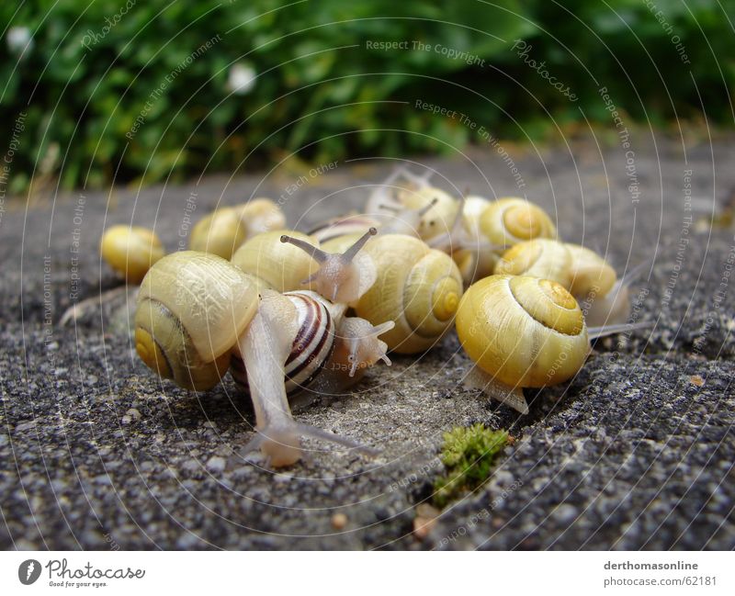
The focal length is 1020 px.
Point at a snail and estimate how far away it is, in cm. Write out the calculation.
Position in the image: (254, 333)
Endpoints: (141, 291), (372, 451)
Apparent size = √((372 − 141)² + (451 − 291)²) = 281 px
Actual size ≈ 4.2 cm
Depth = focal length × actual size ÷ apparent size = 1020 × 4.2 ÷ 281 = 15.2 cm
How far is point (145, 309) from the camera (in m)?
0.151
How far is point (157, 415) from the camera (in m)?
0.161
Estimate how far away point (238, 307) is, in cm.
15.1
